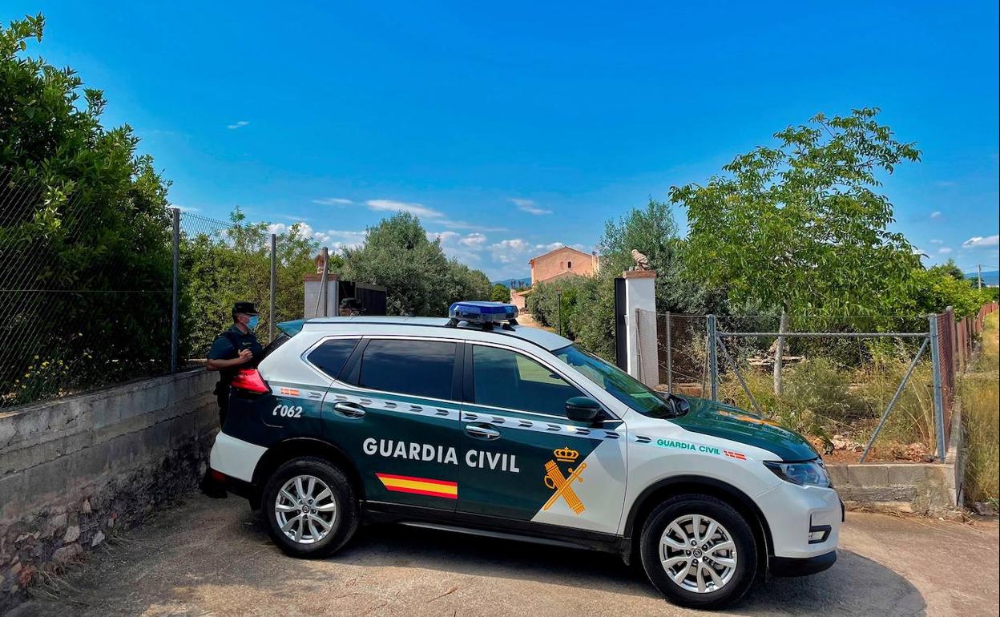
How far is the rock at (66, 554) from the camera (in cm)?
432.0
